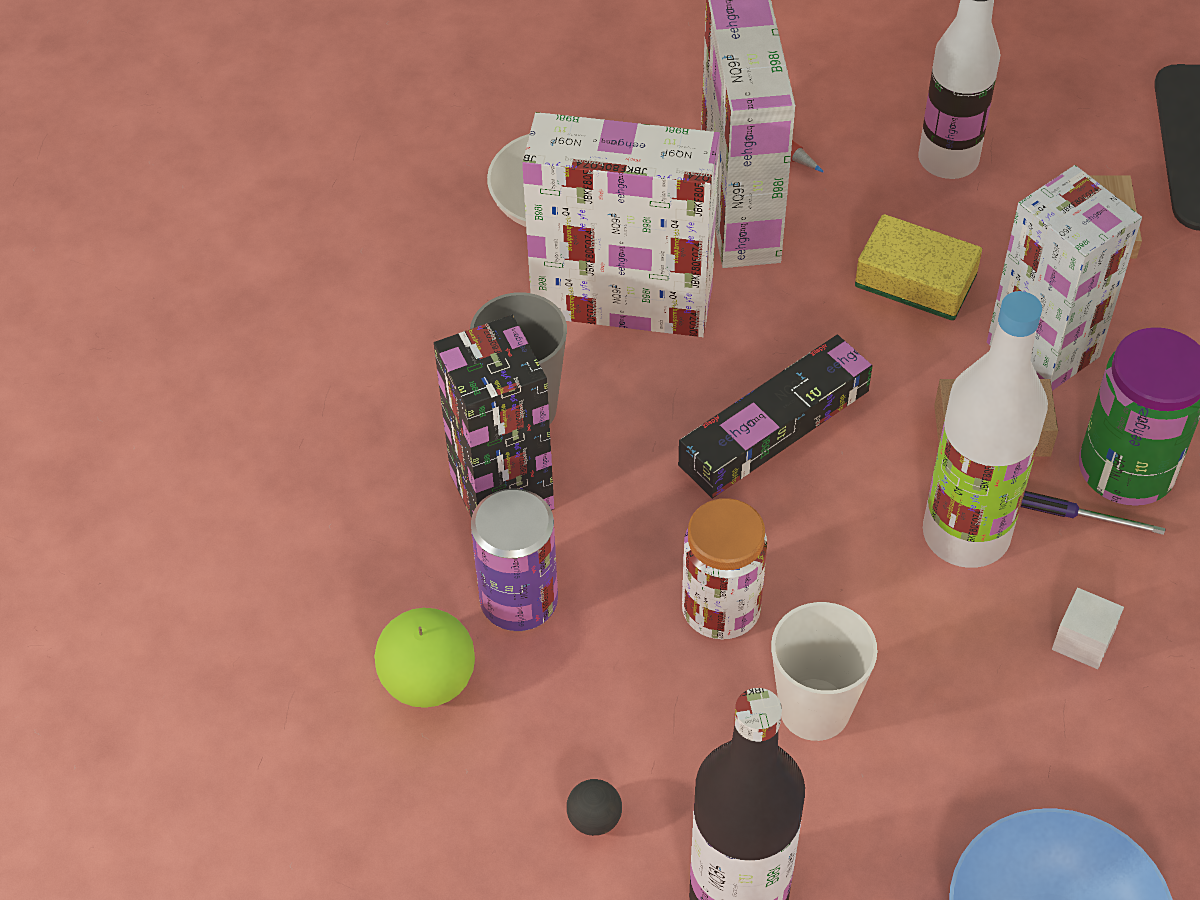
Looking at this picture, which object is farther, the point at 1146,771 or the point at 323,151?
the point at 323,151

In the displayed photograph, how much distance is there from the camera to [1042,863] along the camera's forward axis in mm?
1553

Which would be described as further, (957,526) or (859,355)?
(859,355)

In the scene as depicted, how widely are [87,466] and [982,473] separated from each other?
2.555ft

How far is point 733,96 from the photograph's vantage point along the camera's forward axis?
69.18 inches

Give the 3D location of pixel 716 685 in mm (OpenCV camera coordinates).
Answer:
(95, 192, 1659)

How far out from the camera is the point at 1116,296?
5.831 feet

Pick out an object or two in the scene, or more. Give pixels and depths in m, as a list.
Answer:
- jar (723, 568): 1.593 m

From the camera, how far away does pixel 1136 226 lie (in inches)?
66.97

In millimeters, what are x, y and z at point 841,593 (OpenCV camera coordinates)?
(203, 121, 1708)

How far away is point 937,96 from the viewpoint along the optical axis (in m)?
1.908

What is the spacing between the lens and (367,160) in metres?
2.005

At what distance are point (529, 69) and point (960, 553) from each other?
71.0cm

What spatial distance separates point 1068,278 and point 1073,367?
0.459ft

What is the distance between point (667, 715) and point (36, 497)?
590 millimetres

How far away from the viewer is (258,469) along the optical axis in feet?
5.873

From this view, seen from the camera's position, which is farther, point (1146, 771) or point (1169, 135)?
point (1169, 135)

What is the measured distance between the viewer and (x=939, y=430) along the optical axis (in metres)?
1.790
